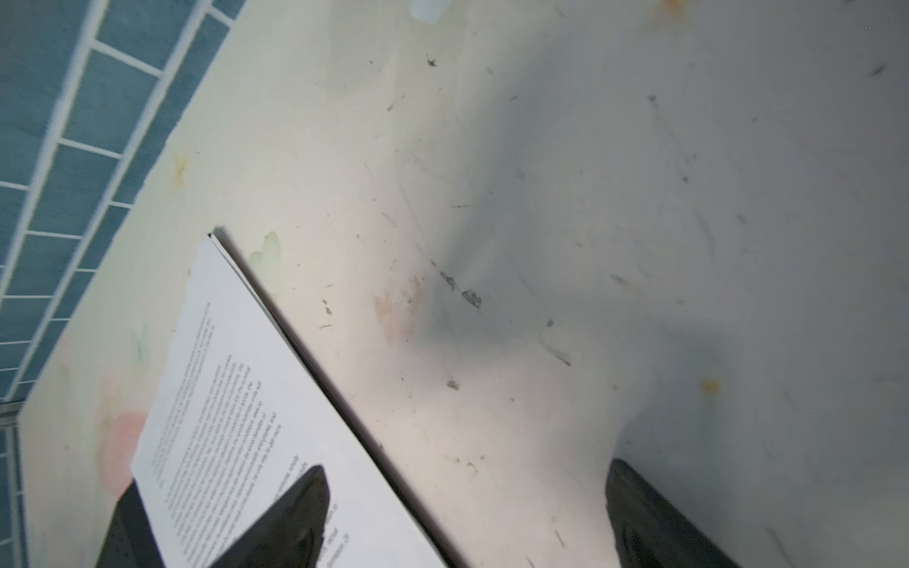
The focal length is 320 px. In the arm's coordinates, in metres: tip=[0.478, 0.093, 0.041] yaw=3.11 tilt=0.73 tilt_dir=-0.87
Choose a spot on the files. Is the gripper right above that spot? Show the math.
Files: at (231, 393)
Where the gripper would land: (491, 447)
Error right in the picture ≈ -0.175 m
Error up in the picture ≈ -0.001 m
Picture right, in the arm's axes = (cos(yaw), sin(yaw)) = (cos(3.11), sin(3.11)) = (-1.000, 0.032)
Picture up, in the arm's axes = (-sin(yaw), cos(yaw)) = (-0.032, -1.000)
Move = error right × picture right + error up × picture up = -0.175 × (-1.000, 0.032) + (-0.001) × (-0.032, -1.000) = (0.175, -0.005) m
New position = tip + move = (0.478, 0.093) + (0.175, -0.005) = (0.653, 0.088) m
Distance to move = √(0.175² + (-0.005)²) = 0.175 m
Lined up (within 0.02 m)? 0.175 ≥ 0.02, so no
